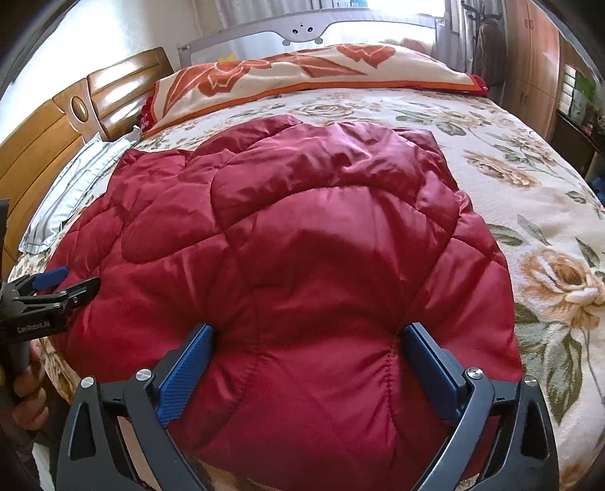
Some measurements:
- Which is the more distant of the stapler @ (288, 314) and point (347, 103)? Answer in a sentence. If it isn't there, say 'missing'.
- missing
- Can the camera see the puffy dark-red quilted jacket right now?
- Yes.
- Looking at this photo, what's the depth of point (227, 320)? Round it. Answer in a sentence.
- From the viewpoint of this photo, point (227, 320) is 0.11 m away.
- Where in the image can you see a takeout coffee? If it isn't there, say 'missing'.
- missing
